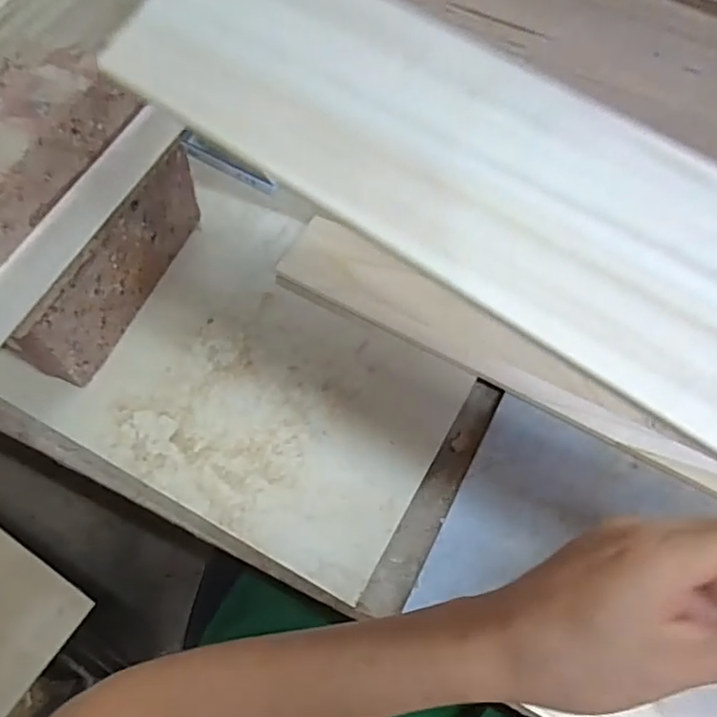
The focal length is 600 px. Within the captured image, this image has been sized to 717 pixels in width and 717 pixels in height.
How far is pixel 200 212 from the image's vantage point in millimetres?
589

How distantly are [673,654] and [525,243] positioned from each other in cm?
16.1

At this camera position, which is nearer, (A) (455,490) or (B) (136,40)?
(B) (136,40)

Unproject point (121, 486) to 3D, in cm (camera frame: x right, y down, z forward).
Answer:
(-19.3, 10.6, 46.6)

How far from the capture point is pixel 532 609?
23.0 centimetres

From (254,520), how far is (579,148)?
340 mm

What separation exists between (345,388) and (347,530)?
0.122 meters

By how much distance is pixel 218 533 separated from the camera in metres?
0.449

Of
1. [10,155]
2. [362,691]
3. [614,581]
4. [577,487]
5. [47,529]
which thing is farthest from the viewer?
[47,529]

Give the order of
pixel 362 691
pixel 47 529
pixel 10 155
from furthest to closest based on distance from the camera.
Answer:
1. pixel 47 529
2. pixel 10 155
3. pixel 362 691

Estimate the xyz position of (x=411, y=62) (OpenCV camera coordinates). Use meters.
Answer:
(0.020, -0.117, 0.254)

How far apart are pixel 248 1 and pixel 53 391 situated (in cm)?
36.6

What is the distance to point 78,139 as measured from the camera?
38.1cm

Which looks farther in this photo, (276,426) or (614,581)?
(276,426)

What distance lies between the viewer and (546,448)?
0.486 metres

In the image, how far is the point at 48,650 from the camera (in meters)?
0.608

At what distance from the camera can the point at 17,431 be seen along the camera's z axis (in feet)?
1.581

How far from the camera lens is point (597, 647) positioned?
21.8cm

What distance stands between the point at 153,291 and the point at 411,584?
0.338m

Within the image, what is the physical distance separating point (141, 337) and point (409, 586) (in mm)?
307

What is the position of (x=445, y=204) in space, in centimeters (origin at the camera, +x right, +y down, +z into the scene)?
(3.2, -5.6, 23.4)

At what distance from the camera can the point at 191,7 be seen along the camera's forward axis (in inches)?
10.56

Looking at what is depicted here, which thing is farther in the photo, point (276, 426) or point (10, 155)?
point (276, 426)
